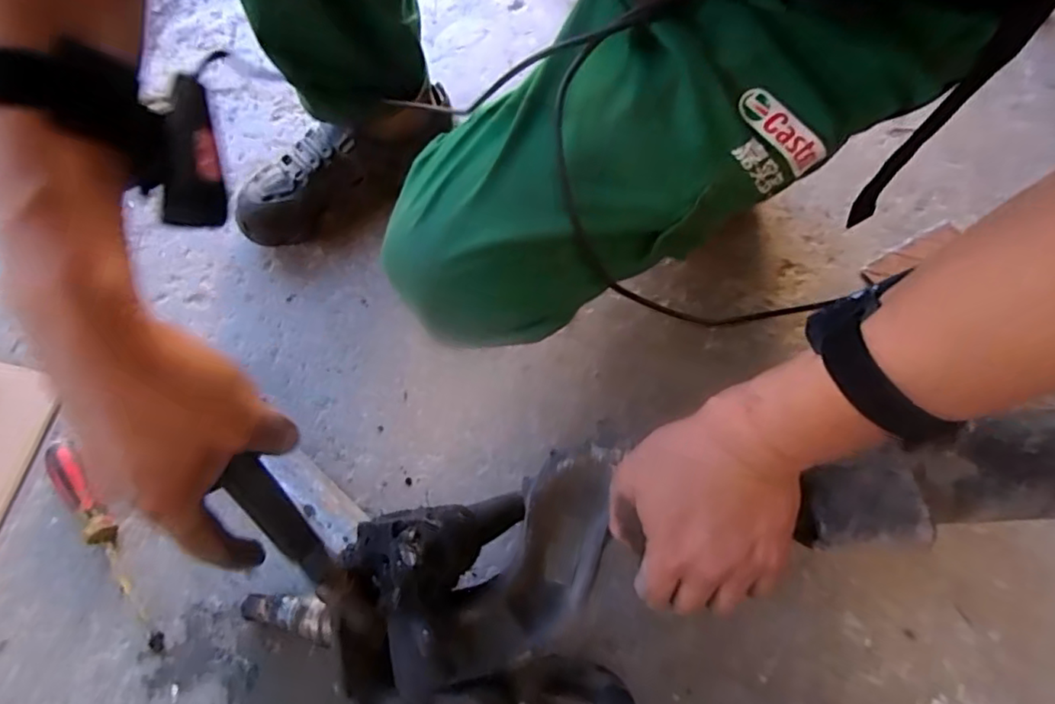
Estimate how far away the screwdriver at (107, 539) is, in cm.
53.2
